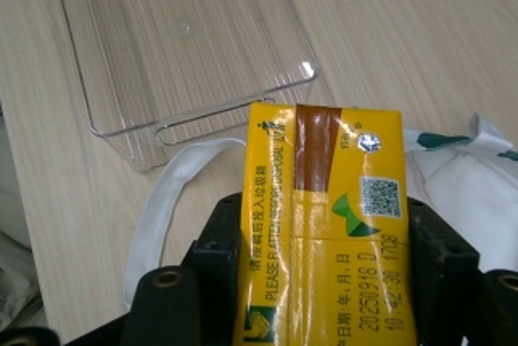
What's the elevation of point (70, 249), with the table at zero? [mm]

0 millimeters

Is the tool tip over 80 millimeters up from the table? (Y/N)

Y

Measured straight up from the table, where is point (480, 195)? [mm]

45 millimeters

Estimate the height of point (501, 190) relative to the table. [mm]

49 millimeters

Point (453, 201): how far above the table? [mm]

35 millimeters

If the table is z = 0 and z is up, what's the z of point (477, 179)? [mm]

48 millimeters

